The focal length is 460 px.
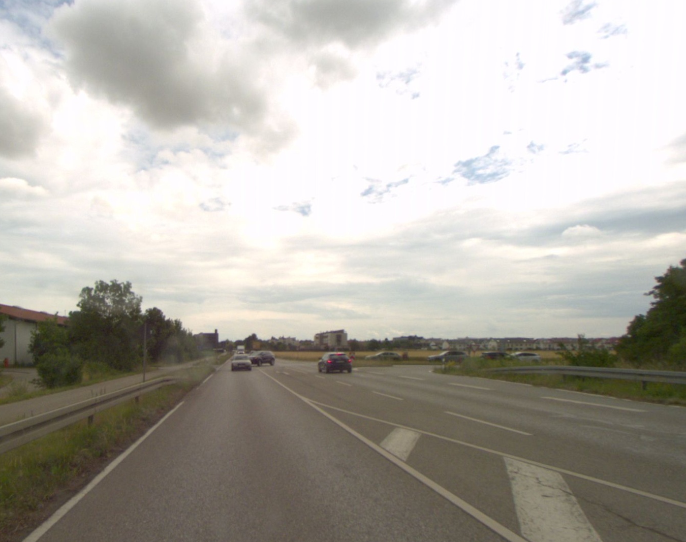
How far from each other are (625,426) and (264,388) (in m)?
13.3

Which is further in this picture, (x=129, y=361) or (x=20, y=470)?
(x=129, y=361)

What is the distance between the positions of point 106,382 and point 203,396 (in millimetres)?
13603

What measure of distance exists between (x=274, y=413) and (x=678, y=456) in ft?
25.3

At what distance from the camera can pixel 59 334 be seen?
5128cm

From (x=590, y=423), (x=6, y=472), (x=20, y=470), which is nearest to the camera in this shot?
(x=6, y=472)

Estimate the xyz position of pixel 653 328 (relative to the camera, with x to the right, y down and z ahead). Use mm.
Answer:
(16496, 3560, 30468)

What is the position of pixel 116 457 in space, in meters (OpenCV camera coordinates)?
(-3.54, 2.86, 6.32)

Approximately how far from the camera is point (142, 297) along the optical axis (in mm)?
41140

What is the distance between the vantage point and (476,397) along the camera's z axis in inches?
612

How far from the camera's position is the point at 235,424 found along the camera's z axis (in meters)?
9.87

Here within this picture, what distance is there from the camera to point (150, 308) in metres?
62.5

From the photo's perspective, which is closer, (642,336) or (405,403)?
(405,403)

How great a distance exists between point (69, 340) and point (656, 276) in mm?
55497

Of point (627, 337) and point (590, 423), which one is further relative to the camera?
point (627, 337)

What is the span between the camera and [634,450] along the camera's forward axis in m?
7.92

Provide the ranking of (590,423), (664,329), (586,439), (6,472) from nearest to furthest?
1. (6,472)
2. (586,439)
3. (590,423)
4. (664,329)

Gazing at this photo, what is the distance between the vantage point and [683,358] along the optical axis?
20.7 metres

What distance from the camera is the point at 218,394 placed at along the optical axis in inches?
674

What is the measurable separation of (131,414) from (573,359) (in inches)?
744

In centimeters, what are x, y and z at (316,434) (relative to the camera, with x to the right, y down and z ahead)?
(-55, 318, 889)

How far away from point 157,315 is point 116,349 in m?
26.2

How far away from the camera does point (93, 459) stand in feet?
18.8
